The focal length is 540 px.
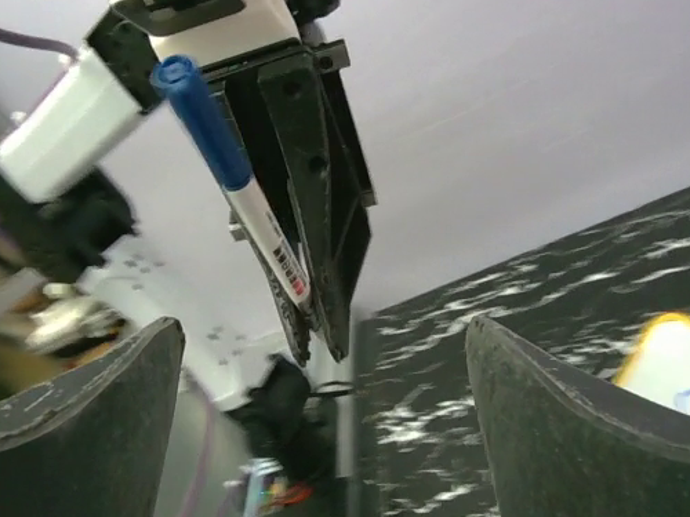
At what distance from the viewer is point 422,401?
635mm

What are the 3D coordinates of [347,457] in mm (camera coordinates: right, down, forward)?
(2, 225, 609)

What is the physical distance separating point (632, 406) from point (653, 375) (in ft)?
1.09

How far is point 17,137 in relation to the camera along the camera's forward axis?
399mm

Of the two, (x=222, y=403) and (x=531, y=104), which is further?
(x=531, y=104)

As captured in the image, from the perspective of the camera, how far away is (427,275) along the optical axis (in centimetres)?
82.5

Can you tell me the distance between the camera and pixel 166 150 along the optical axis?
0.76m

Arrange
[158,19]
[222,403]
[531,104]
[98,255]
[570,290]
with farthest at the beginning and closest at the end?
[531,104], [570,290], [222,403], [98,255], [158,19]

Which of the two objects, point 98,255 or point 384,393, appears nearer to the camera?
point 98,255

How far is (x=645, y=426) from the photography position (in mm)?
71

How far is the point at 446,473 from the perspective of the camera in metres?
0.54

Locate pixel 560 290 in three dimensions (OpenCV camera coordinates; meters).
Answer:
(0.270, 0.040, 0.679)

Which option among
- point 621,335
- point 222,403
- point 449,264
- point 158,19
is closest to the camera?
point 158,19

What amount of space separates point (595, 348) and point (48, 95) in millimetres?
560

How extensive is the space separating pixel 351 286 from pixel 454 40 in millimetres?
541

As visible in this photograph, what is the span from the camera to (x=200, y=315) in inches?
20.59

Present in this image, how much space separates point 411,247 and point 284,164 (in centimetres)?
59.9

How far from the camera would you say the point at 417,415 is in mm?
620

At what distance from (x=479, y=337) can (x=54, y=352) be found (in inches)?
62.60

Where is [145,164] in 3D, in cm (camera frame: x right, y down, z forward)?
(-28.6, -13.4, 76.7)

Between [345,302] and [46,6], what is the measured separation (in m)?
0.65

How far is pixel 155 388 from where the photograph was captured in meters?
0.12

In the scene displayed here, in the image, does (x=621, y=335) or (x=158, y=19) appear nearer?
(x=158, y=19)
